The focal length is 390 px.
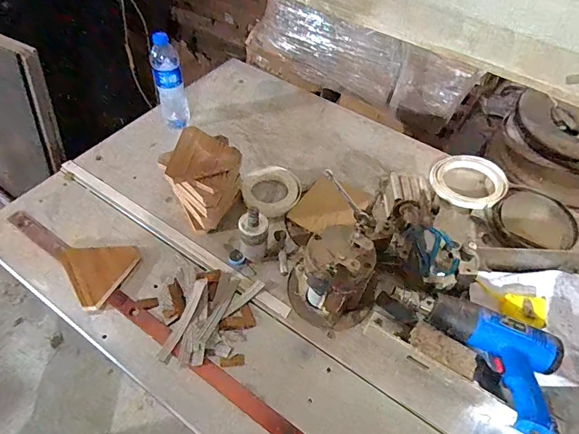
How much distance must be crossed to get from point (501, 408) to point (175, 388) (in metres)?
0.534

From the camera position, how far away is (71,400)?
4.461 feet

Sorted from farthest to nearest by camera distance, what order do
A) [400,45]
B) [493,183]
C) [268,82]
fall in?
[400,45]
[268,82]
[493,183]

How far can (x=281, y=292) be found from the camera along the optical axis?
2.441 feet

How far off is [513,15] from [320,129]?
0.523m

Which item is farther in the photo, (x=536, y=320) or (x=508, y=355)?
(x=536, y=320)

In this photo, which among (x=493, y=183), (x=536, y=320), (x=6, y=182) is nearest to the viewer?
(x=536, y=320)

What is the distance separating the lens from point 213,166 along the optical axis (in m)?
0.774

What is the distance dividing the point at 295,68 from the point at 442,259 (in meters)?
1.455

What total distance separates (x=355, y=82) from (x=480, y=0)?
2.720 feet

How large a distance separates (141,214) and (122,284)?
18.7 centimetres

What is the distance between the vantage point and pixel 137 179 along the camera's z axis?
0.910 meters

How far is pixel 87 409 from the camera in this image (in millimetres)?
1335

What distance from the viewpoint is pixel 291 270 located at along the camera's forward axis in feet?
2.549

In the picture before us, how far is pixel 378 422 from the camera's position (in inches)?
24.47

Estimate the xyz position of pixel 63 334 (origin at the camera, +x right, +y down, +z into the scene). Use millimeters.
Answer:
(-877, 456, 1510)

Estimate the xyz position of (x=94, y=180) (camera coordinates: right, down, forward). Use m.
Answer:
(-0.458, -0.086, 0.917)

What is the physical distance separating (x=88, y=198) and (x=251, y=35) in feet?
4.358

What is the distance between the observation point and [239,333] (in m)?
0.694

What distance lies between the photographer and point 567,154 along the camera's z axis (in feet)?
5.132

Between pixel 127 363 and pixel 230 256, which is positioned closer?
pixel 127 363

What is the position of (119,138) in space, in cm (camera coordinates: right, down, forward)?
(-43.0, -19.8, 98.6)

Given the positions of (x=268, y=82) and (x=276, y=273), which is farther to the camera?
(x=268, y=82)
